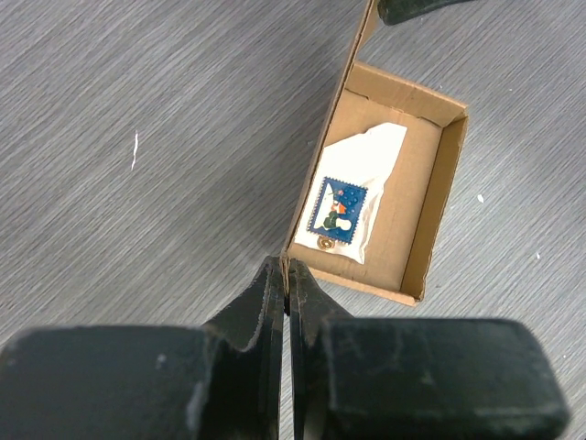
How far does the camera sit from the point at <237, 227>? No need to be exact. -> About 0.24 m.
How far does the camera sit from the point at <214, 241>? No need to be exact. -> About 0.24 m.
How far does the camera sit from the point at <565, 57>? No need to be exact. -> About 0.26 m.
How far does the camera sit from the point at <153, 181>? No need to be exact. -> About 0.23 m.
How far does the camera sit from the point at <201, 146>? No need to be exact. -> About 0.24 m.
How far does the camera sit from the point at <233, 324>? No need to be exact. -> About 0.08 m.
